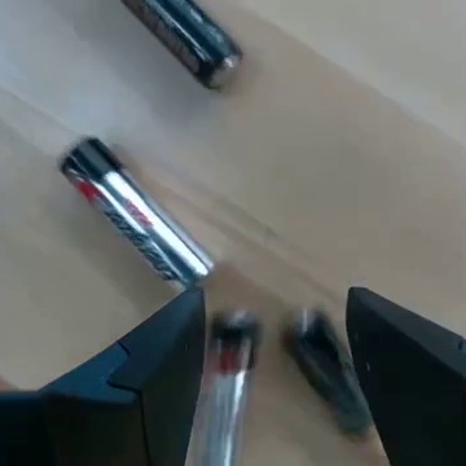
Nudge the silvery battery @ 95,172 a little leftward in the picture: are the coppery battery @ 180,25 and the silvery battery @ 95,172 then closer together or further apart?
further apart

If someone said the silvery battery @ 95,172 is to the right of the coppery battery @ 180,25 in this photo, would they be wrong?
yes

